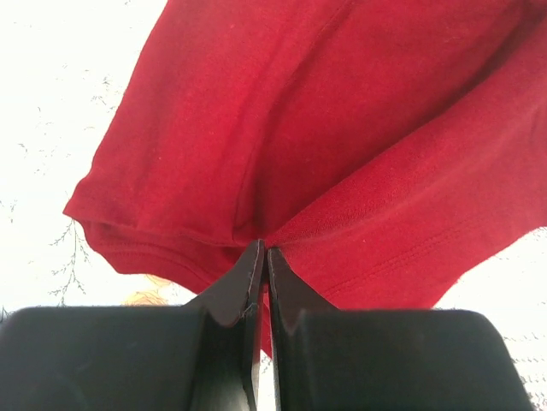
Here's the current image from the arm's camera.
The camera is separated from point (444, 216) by 0.20 m.
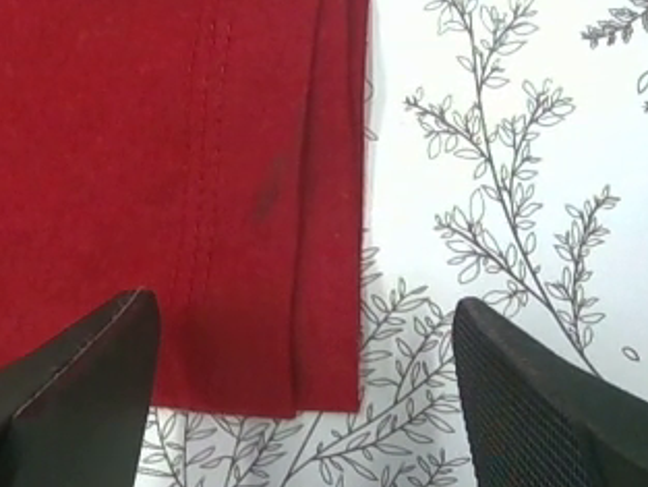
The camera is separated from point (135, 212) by 0.17 m.
